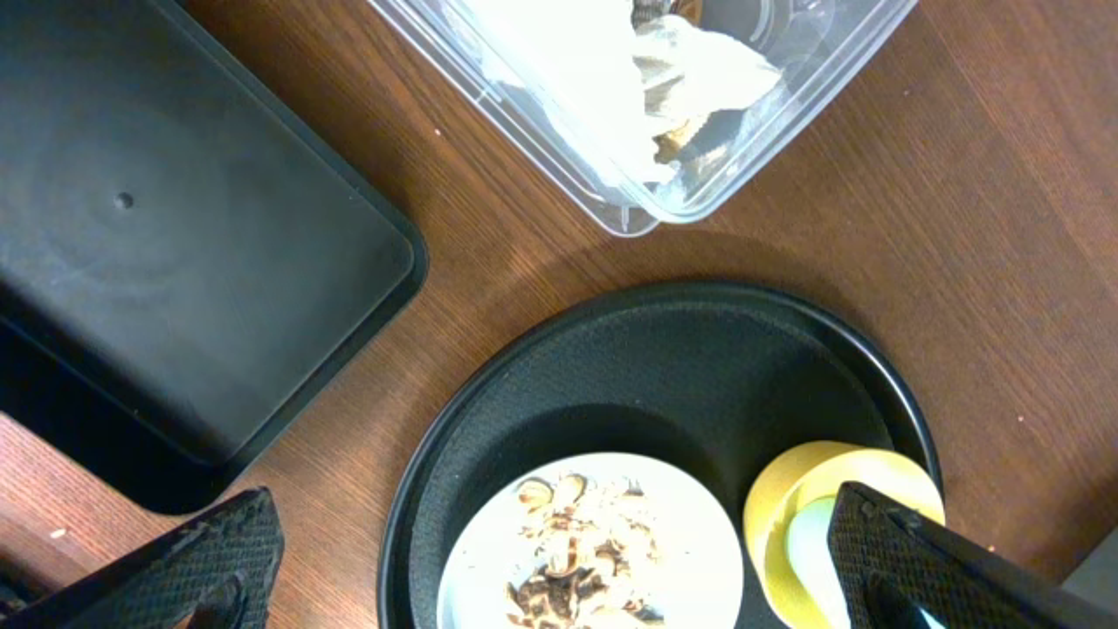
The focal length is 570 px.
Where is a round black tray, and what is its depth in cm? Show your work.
Position in the image: (701, 374)
Edge pixels: (397, 497), (880, 358)
Apparent span = sqrt((880 - 397)^2 + (497 - 358)^2) = 503 px
True span: about 30.2 cm
Depth = focal length * true span / apparent span = 570 * 30.2 / 503 = 34.2 cm
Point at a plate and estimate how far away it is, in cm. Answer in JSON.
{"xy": [696, 601], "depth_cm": 36.5}
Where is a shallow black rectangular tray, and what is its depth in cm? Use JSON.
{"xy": [212, 259], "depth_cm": 29.1}
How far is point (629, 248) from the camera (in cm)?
33.3
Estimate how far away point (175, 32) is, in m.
0.274
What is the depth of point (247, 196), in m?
0.290
